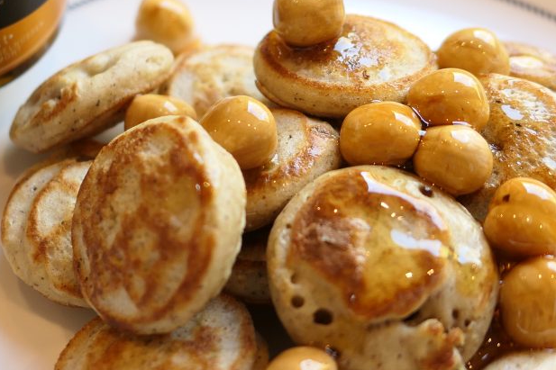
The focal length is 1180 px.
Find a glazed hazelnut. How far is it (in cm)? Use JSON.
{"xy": [539, 302], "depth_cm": 20.0}
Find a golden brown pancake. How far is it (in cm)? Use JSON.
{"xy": [157, 224], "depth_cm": 19.7}
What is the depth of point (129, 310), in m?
0.198
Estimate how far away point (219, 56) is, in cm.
26.1
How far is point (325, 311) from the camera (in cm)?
19.8
